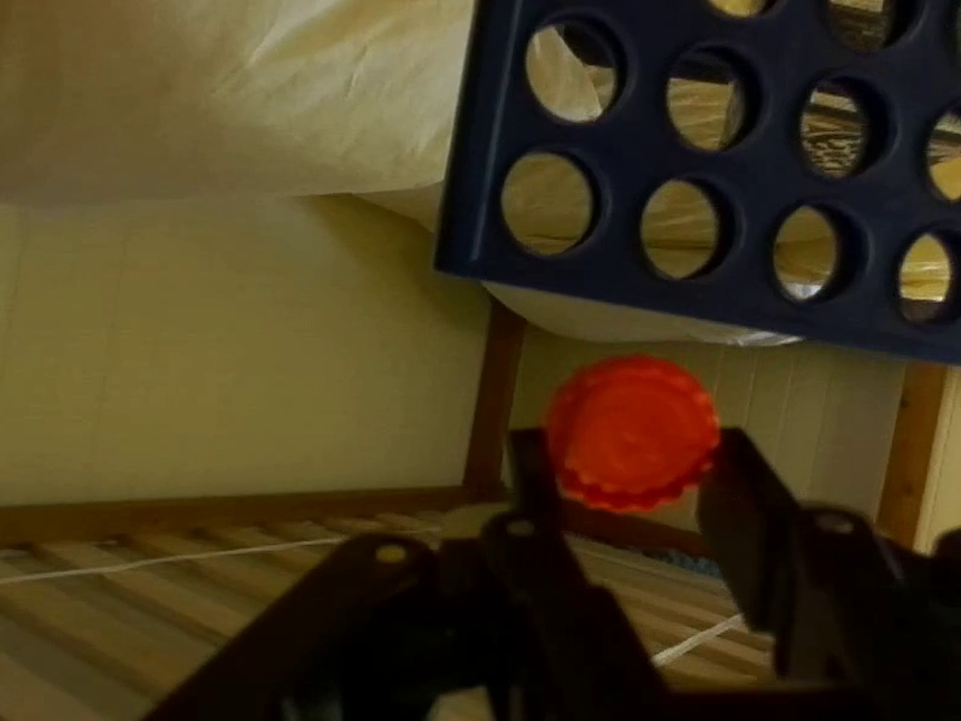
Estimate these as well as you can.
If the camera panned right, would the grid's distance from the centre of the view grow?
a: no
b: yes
a
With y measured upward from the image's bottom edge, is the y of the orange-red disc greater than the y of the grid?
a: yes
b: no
b
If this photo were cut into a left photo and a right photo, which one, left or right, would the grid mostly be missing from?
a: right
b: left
b
